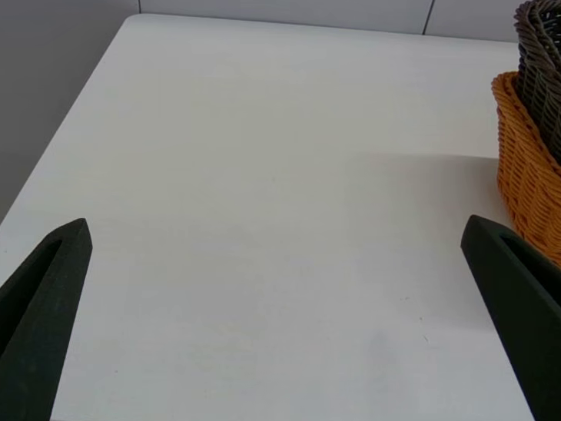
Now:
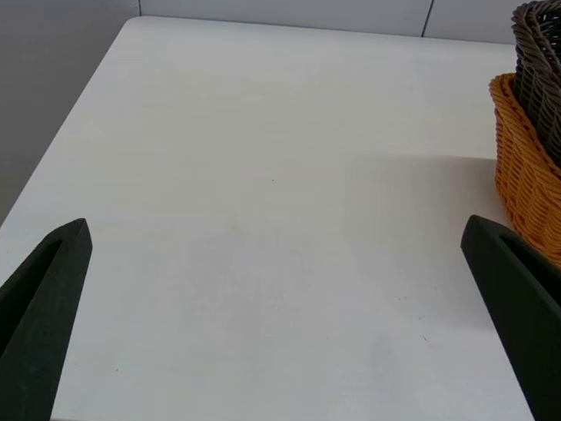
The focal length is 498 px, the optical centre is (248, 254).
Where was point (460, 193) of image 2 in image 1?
[462, 193]
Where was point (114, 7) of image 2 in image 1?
[113, 5]
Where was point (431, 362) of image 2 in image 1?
[432, 364]
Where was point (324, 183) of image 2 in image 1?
[325, 183]
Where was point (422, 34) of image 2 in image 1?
[423, 32]
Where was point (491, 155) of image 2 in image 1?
[493, 154]
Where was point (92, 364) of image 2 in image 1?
[91, 365]
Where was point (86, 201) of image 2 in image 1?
[85, 200]
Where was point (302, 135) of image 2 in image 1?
[302, 134]
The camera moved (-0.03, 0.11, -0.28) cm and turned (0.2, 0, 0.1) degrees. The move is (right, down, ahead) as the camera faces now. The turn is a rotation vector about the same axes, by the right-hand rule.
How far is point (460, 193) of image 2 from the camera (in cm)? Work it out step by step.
Same point in image 1: (462, 193)
Lens distortion: small
Without the rotation = (462, 193) rotated by (-0.2, 0, -0.1) degrees = (462, 194)
Disparity in x = 462 - 460 = 2 px, too small to triangulate
Estimated depth: about 45.5 cm
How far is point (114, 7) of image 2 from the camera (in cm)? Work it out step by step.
Same point in image 1: (113, 5)
Lens distortion: small
Without the rotation = (113, 5) rotated by (-0.2, 0, -0.1) degrees = (113, 7)
Disparity in x = 113 - 114 = -1 px, too small to triangulate
Estimated depth: about 67.8 cm
